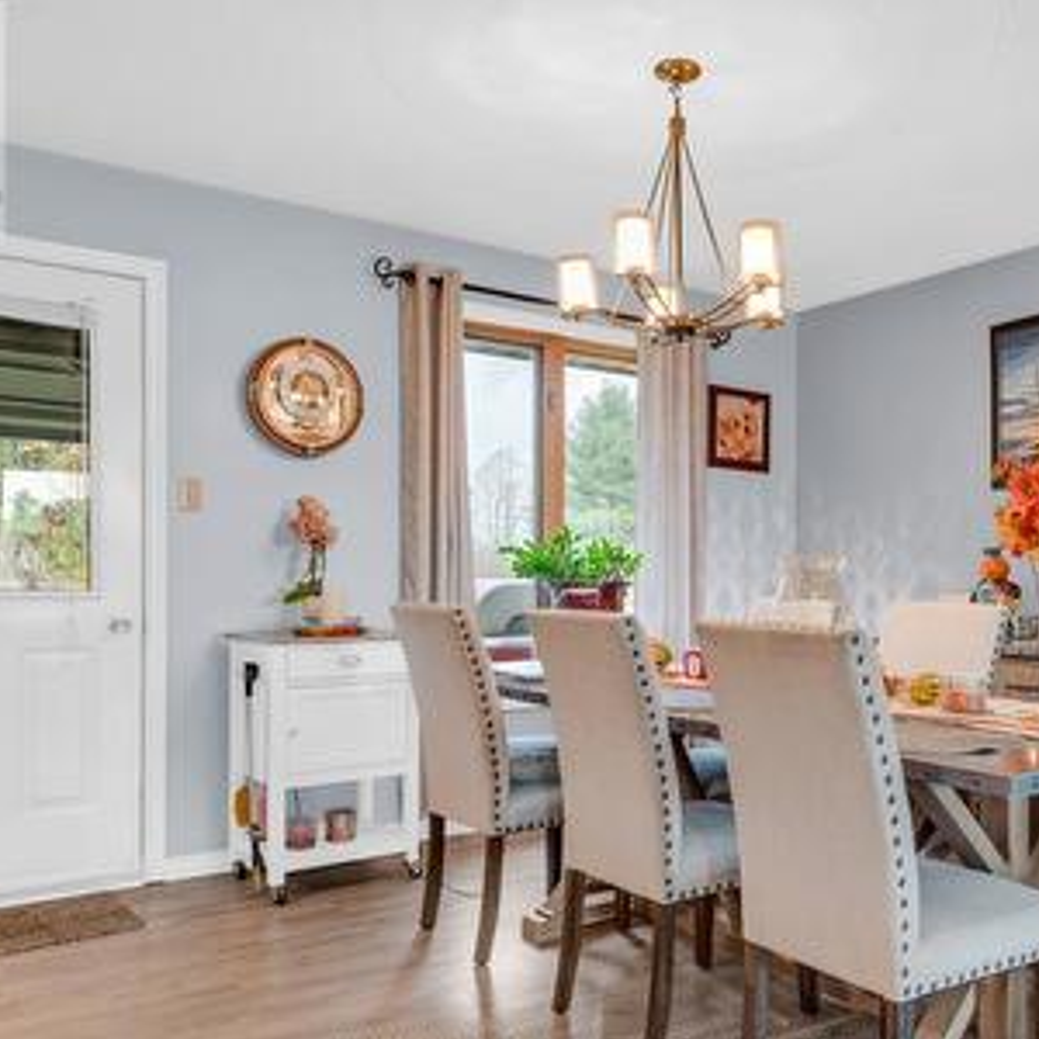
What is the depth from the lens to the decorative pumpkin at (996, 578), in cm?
436.1
